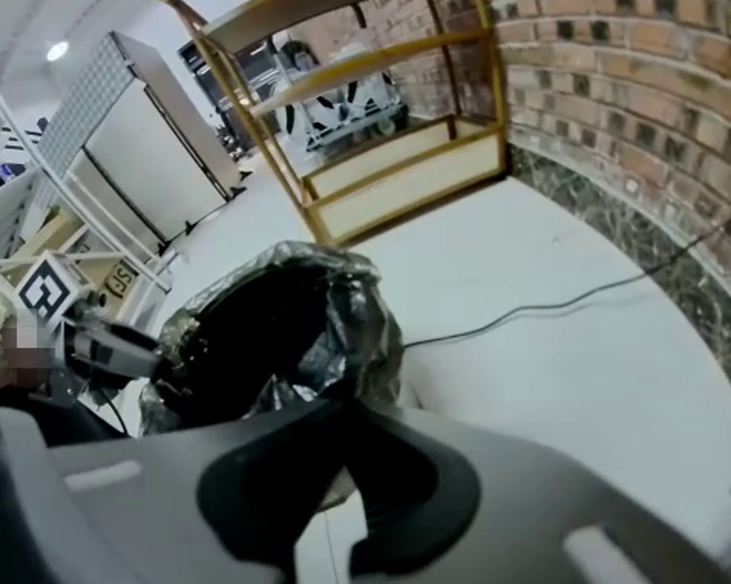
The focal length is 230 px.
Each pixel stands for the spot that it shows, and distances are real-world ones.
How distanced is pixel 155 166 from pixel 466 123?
2208 millimetres

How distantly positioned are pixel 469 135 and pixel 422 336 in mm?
555

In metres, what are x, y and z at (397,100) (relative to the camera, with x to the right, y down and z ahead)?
(0.211, -1.135, 1.138)

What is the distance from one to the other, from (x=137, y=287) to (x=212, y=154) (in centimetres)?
143.1

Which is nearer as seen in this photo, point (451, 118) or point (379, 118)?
point (451, 118)

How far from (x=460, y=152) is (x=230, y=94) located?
60.0 cm

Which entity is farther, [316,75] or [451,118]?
[451,118]

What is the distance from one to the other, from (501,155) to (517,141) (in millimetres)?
71

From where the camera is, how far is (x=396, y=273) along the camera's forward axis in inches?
23.17

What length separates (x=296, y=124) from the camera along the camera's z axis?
1.087 m

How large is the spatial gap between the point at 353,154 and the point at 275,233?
0.491 metres

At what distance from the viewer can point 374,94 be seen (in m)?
1.077

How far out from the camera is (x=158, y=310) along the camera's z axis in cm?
99.7

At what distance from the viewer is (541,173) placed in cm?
54.6

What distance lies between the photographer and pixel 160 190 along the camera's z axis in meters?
1.459

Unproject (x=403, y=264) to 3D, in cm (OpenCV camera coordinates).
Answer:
(10.0, -7.2, 59.8)

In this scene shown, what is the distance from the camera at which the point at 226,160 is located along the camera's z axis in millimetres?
1883

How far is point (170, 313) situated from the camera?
91.5cm

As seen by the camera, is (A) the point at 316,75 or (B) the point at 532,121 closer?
(A) the point at 316,75

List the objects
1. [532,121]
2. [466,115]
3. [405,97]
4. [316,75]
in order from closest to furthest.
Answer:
[316,75] → [532,121] → [466,115] → [405,97]

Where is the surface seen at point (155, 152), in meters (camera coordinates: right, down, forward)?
(-1.646, -1.118, 1.235)

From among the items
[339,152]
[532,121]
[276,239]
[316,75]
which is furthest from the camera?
[339,152]

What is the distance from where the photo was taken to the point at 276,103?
0.390m
